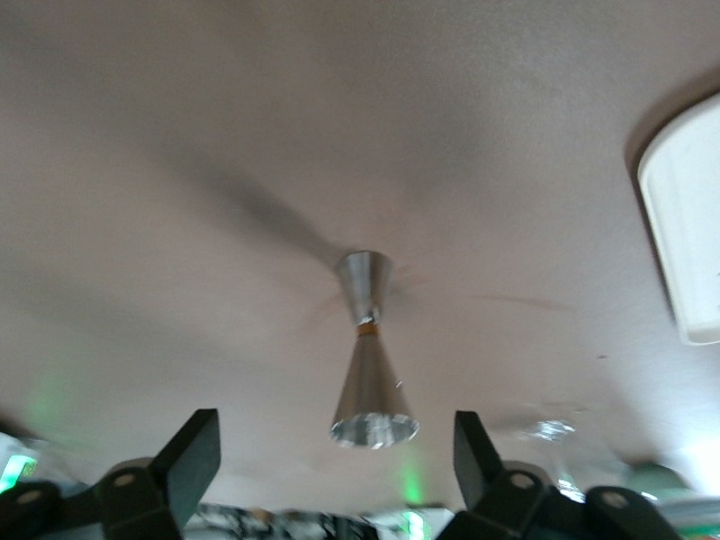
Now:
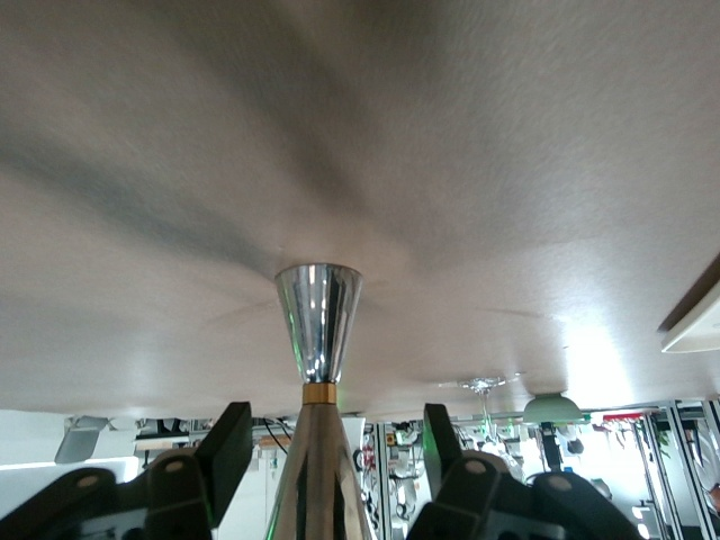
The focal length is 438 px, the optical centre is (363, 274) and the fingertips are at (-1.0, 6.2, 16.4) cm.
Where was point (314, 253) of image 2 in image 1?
[358, 240]
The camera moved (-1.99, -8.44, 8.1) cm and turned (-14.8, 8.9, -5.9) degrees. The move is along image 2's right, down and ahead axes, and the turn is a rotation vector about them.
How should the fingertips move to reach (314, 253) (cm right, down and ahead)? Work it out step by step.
Match in image 1: (358, 240)
Lens distortion: small
Corrected for the turn = (358, 240) rotated by (14.8, -8.9, 5.9) degrees = (297, 116)
Disparity in y = 116 - 253 = -137 px
Pixels from centre = 116 - 274 = -158 px
Depth = (focal length × move down - pixels from centre × move ahead) / disparity = (438 × (-8.44) - (-158) × 8.1) / (-137) = (-3696.72 - (-1279.8)) / (-137) = -2416.92 / (-137) = 17.6 cm
Right of the camera = (x - centre x) × depth / focal length = (314 - 363) × 17.6 / 438 = -2.0 cm
Down from the camera = (y - centre y) × depth / focal length = (253 - 274) × 17.6 / 438 = -0.8 cm
Offset = (right, down, depth) - fingertips = (-2.0, -0.8, 17.6) - (-1.0, 6.2, 16.4) = (-1.0, -7.0, 1.2) cm
Between the fingers? no
